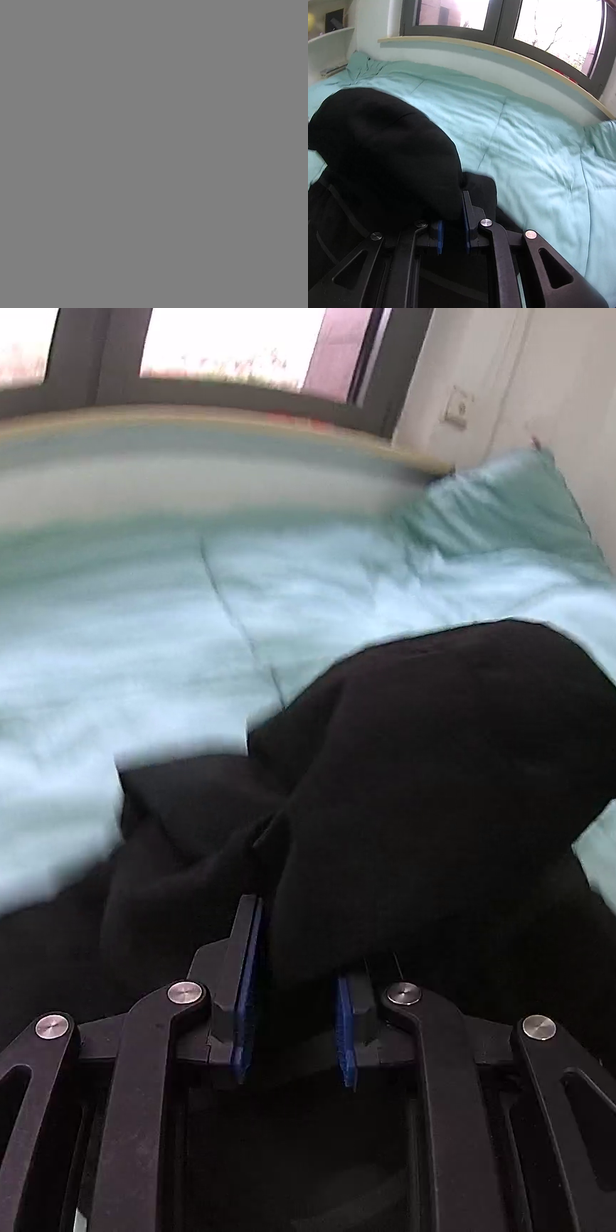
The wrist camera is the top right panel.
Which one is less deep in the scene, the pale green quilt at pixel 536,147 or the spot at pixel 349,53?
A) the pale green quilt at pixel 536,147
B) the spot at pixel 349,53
A)
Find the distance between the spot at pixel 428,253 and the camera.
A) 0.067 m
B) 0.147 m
A)
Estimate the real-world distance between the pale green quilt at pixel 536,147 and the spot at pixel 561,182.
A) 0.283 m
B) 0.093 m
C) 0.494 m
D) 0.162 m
D)
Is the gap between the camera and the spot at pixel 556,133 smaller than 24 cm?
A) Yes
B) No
B)
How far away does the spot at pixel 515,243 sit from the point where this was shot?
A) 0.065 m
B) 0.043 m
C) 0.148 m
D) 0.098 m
A)
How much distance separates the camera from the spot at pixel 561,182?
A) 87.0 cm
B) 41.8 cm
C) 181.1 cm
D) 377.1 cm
B)
